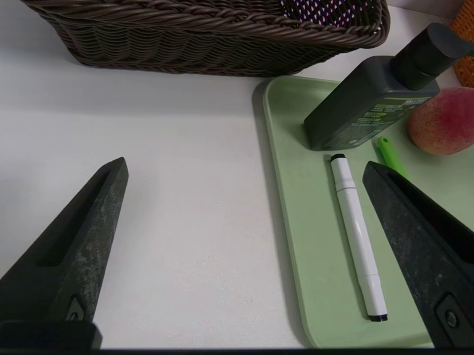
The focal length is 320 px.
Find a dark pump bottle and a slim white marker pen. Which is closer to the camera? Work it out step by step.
Dark pump bottle: at (390, 84), depth ~ 23.4 cm
Slim white marker pen: at (344, 181), depth ~ 30.3 cm
Compare the depths: 23.4 < 30.3
Closer to the camera: dark pump bottle
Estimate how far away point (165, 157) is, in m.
0.275
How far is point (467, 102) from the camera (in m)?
0.313
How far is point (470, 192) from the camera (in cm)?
36.9
